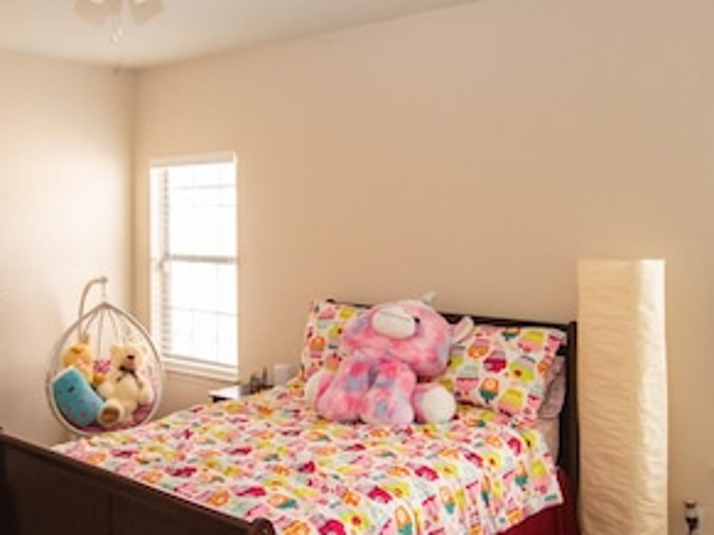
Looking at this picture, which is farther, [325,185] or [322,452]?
[325,185]

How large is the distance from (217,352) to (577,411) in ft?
8.11

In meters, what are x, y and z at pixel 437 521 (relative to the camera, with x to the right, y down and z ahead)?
(0.25, 0.80, 2.49)

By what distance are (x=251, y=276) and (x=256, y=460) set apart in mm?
2166

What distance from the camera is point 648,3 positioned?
11.2 feet

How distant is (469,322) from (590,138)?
909 mm

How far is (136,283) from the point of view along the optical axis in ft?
17.8

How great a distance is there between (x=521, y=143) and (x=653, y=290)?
956 mm

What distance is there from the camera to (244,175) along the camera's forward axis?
476 centimetres

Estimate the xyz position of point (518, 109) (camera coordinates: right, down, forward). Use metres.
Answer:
(0.70, -0.68, 3.73)

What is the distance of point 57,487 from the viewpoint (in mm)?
2459

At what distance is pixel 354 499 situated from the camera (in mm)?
2286

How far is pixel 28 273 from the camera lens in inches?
187

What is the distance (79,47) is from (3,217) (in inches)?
42.1

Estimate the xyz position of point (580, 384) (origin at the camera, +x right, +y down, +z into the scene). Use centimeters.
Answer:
(88, 48, 328)

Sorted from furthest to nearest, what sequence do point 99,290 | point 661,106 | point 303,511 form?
point 99,290 > point 661,106 > point 303,511

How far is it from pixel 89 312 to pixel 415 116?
2362 mm

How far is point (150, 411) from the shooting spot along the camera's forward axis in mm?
4453

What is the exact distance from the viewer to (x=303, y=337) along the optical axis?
451 cm

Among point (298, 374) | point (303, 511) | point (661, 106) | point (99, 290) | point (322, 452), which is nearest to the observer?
point (303, 511)

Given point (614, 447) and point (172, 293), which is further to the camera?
point (172, 293)

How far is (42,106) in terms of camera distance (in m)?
4.85
